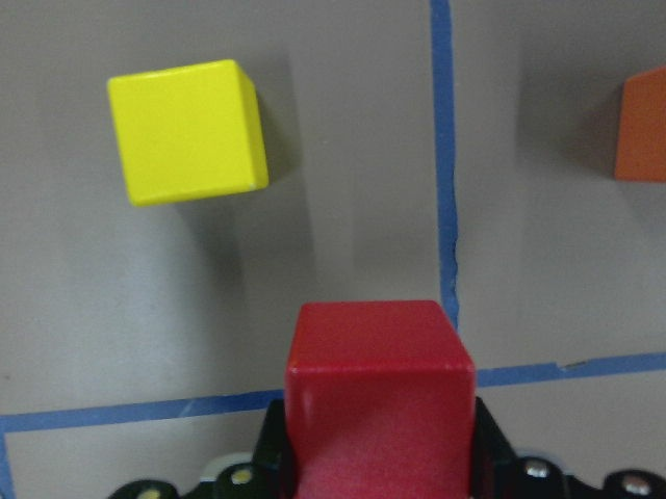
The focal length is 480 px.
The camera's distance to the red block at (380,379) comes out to 13cm.
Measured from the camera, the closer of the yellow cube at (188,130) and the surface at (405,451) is the surface at (405,451).
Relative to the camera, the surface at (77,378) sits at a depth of 25cm.
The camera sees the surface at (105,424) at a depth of 25cm.
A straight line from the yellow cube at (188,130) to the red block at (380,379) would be 12cm long.
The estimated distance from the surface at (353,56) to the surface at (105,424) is 22cm.
